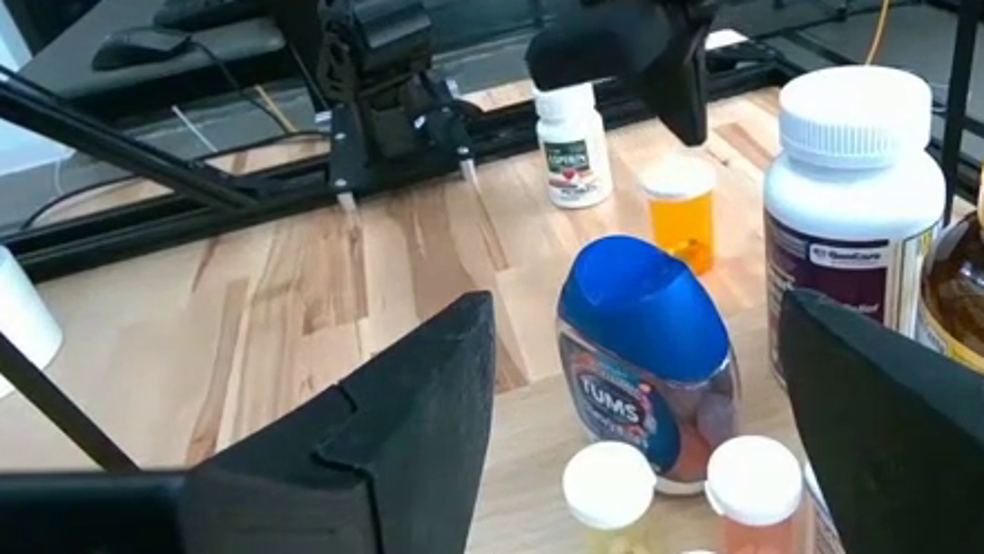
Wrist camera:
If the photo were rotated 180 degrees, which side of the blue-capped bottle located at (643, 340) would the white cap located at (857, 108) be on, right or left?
left

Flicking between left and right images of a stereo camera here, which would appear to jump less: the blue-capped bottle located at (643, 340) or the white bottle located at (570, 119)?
the white bottle

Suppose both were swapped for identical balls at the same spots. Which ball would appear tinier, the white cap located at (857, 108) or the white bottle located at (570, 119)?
the white bottle

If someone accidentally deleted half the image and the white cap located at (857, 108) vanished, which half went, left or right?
right

